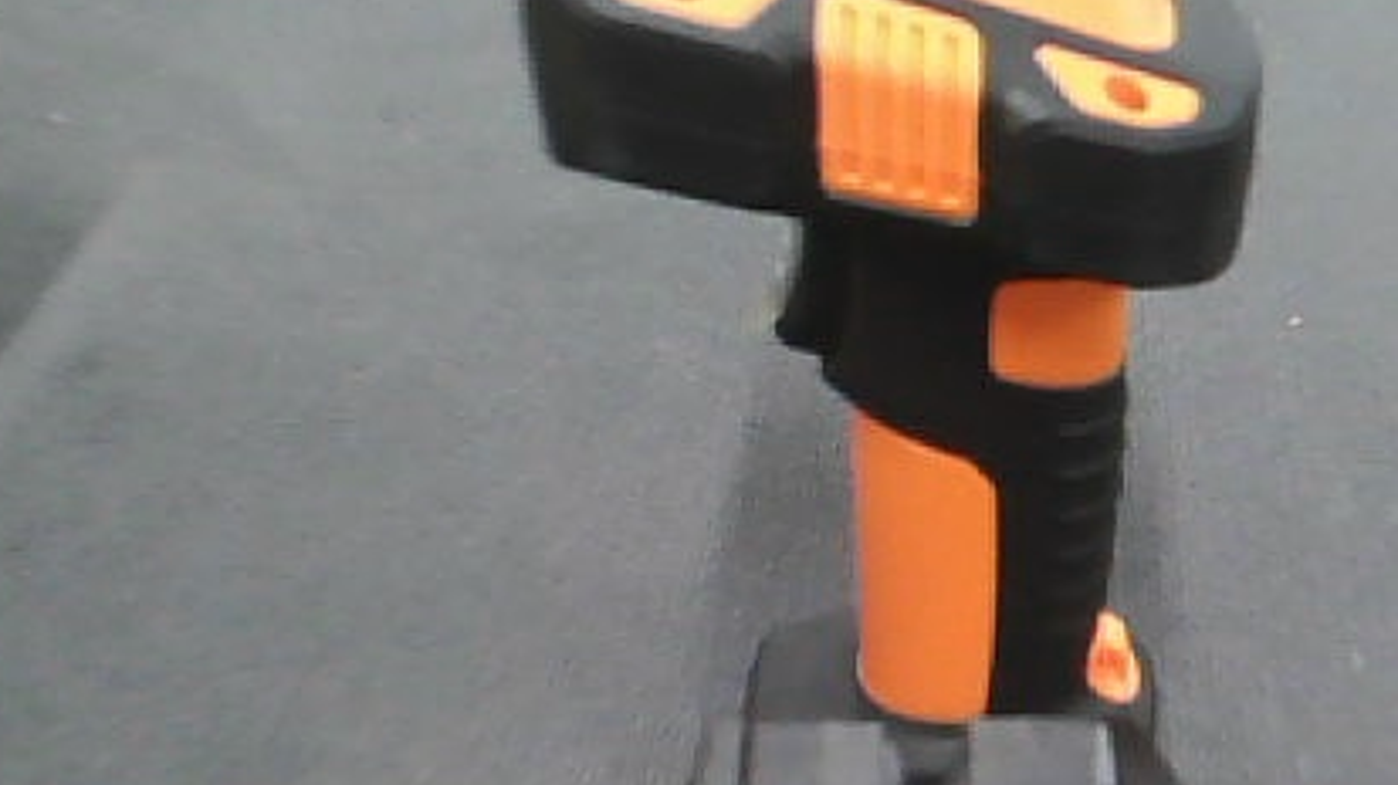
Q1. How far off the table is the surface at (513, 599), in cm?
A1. 0.0 centimetres

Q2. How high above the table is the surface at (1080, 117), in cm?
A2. 16.1 centimetres

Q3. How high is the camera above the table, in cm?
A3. 26.7 centimetres

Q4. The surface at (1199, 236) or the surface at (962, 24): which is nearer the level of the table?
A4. the surface at (1199, 236)

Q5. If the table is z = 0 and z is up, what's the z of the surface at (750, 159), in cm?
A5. 15.7 centimetres

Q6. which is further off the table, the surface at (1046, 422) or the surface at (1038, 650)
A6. the surface at (1046, 422)

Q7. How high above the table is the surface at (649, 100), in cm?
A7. 16.5 centimetres

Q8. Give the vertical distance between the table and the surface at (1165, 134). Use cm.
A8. 15.8 centimetres

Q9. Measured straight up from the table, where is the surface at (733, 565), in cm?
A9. 0.0 centimetres

